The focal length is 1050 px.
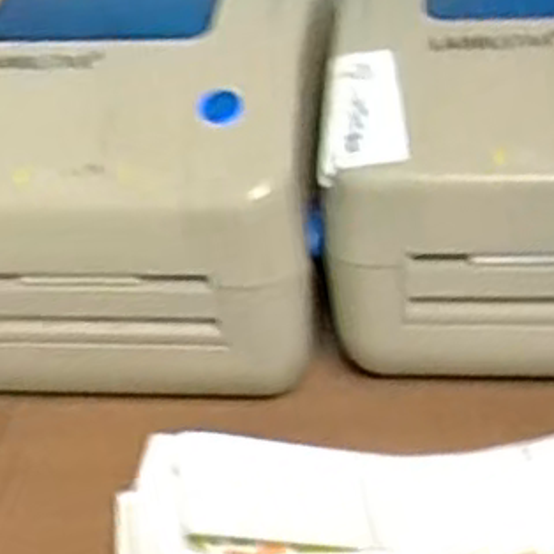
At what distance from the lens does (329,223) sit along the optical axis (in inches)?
18.70

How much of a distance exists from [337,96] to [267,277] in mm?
86

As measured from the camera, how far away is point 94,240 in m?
0.463

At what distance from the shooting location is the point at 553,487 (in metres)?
0.471

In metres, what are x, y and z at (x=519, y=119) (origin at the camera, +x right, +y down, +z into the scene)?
(0.105, -0.068, 0.456)

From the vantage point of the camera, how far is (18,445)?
522 mm

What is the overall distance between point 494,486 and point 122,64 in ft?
0.840

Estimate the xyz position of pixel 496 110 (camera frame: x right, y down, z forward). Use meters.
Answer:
(0.096, -0.072, 0.459)

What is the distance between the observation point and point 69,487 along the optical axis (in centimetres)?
49.5

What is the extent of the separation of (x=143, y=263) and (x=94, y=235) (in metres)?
0.024

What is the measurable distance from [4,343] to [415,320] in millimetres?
195

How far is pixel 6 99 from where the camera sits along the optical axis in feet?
1.580

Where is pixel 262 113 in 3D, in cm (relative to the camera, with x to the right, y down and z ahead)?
(-0.6, -7.0, 46.5)

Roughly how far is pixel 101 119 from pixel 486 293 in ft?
0.612

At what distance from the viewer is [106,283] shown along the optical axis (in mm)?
475

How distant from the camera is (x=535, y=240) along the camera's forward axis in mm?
457

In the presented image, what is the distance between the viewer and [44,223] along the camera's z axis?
0.462 meters

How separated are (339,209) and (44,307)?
14.3 centimetres
